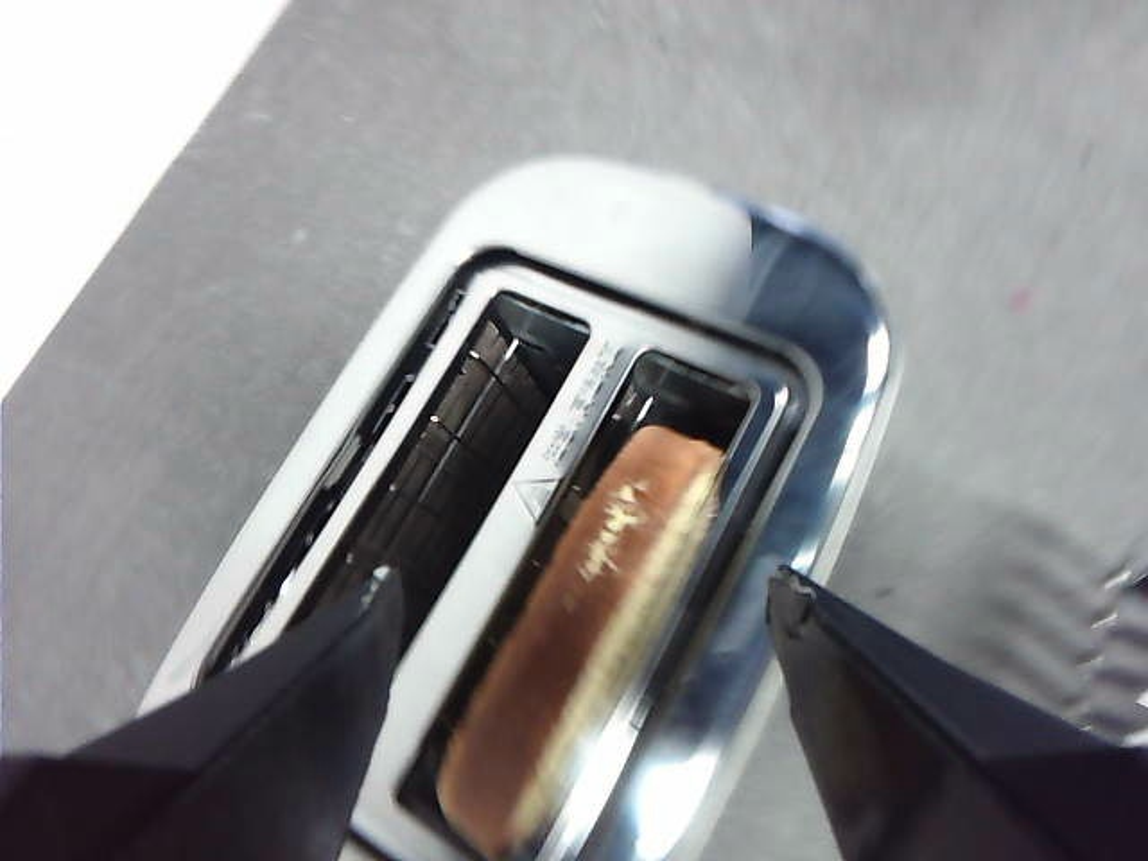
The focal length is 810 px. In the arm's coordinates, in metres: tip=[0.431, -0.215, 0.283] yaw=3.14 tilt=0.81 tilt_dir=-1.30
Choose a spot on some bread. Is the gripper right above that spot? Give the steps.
Bread: at (592, 628)
Going straight down, the gripper lands at: (676, 662)
Offset right in the picture ≈ -0.011 m
Offset up in the picture ≈ 0.002 m
Picture right, in the arm's axes = (cos(yaw), sin(yaw)) = (cos(3.14), sin(3.14)) = (-1.000, 0.002)
Picture up, in the arm's axes = (-sin(yaw), cos(yaw)) = (-0.002, -1.000)
Move = offset right * picture right + offset up * picture up = -0.011 * (-1.000, 0.002) + 0.002 * (-0.002, -1.000) = (0.011, -0.002) m
Goal = tip + move = (0.431, -0.215) + (0.011, -0.002) = (0.442, -0.217) m
Length of the move = sqrt(0.011^2 + (-0.002)^2) = 0.011 m
Lined up (within 0.02 m)? 0.011 < 0.02, so yes
